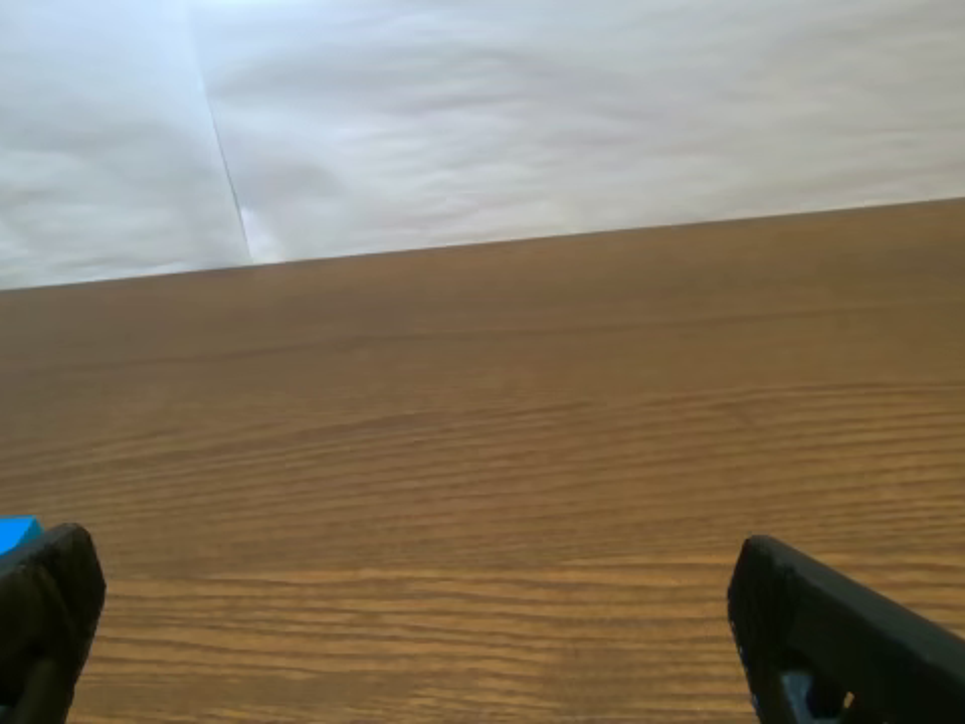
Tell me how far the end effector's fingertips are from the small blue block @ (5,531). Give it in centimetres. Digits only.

32.3

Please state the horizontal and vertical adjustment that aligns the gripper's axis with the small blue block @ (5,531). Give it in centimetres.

21.4 to the left, then 16.1 down

